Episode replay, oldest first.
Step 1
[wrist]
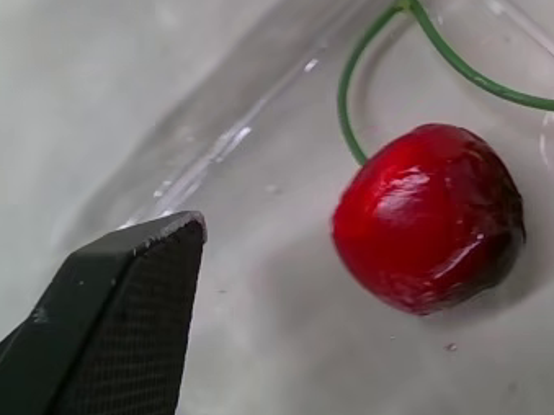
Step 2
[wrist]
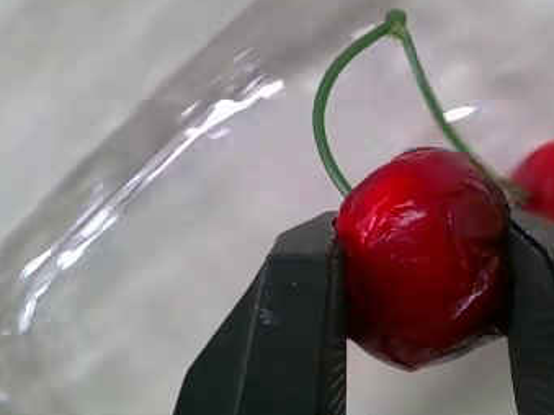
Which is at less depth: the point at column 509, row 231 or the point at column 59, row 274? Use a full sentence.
Between the point at column 509, row 231 and the point at column 59, row 274, the lens is nearest to the point at column 509, row 231.
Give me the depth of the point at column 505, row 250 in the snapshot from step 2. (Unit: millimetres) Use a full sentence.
Measured from the camera, the point at column 505, row 250 in the snapshot from step 2 is 84 mm away.
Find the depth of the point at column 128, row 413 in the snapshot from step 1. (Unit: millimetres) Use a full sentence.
Along the camera's viewing axis, the point at column 128, row 413 in the snapshot from step 1 is 75 mm out.
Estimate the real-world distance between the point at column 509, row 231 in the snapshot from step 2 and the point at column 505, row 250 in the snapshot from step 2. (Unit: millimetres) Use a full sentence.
The real-world distance between the point at column 509, row 231 in the snapshot from step 2 and the point at column 505, row 250 in the snapshot from step 2 is approximately 3 mm.
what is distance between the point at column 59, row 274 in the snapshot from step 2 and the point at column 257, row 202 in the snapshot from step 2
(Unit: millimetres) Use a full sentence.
The point at column 257, row 202 in the snapshot from step 2 lies at a distance from the point at column 59, row 274 in the snapshot from step 2 of about 49 mm.
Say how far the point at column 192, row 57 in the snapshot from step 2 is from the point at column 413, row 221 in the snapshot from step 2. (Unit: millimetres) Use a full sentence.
distance from the point at column 192, row 57 in the snapshot from step 2 to the point at column 413, row 221 in the snapshot from step 2 is roughly 94 mm
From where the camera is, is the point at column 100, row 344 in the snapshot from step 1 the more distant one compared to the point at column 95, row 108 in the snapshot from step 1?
No
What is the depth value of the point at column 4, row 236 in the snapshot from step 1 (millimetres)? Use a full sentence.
The z-distance from the camera to the point at column 4, row 236 in the snapshot from step 1 is 141 mm.
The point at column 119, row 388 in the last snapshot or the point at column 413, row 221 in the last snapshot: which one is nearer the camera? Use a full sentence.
Between the point at column 119, row 388 in the last snapshot and the point at column 413, row 221 in the last snapshot, the one closer to the camera is the point at column 413, row 221 in the last snapshot.
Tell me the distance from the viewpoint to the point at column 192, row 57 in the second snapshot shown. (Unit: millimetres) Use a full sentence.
The point at column 192, row 57 in the second snapshot shown lies at roughly 158 mm from the camera.
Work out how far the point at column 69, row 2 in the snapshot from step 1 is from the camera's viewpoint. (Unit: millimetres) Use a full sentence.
From where the picture was taken, the point at column 69, row 2 in the snapshot from step 1 is about 141 mm away.
